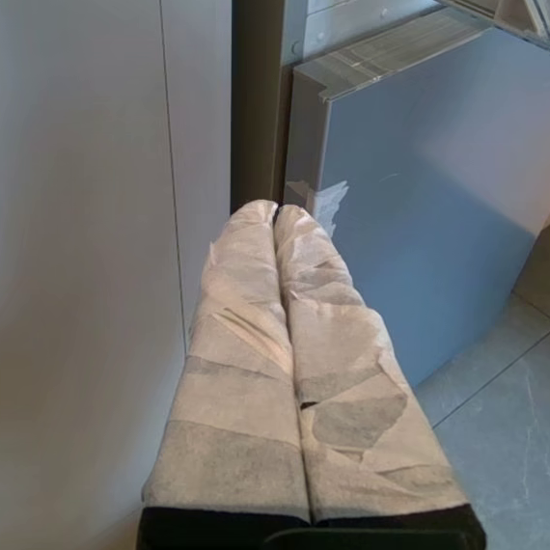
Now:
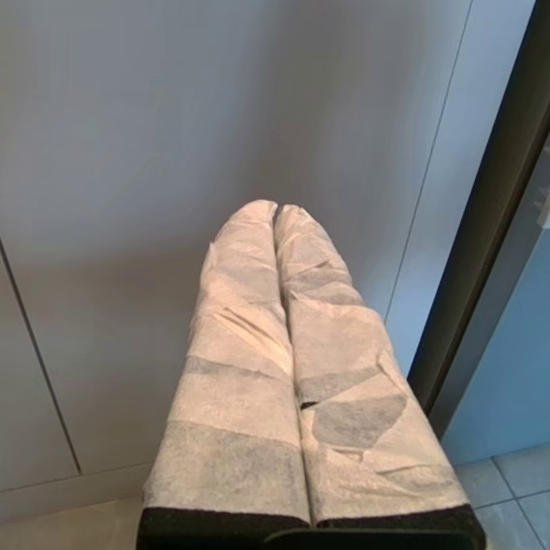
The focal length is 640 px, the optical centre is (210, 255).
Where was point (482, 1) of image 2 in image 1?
[176, 60]
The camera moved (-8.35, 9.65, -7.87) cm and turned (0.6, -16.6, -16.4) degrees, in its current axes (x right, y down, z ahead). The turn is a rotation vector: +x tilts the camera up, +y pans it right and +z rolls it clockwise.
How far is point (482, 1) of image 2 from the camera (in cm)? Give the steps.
Same point in image 1: (176, 60)
Lens distortion: small
Corrected for the turn = (176, 60) rotated by (-0.6, 16.6, 16.4) degrees = (420, 85)
Parallax in y = 85 - 1 = 84 px
Pixels from centre = 85 - 255 = -170 px
Depth = (focal length * move down - pixels from centre * move ahead) / parallax = (640 * 9.65 - (-170) * (-7.87)) / 84 = (6176 - 1337.9) / 84 = 4838.1 / 84 = 57.6 cm
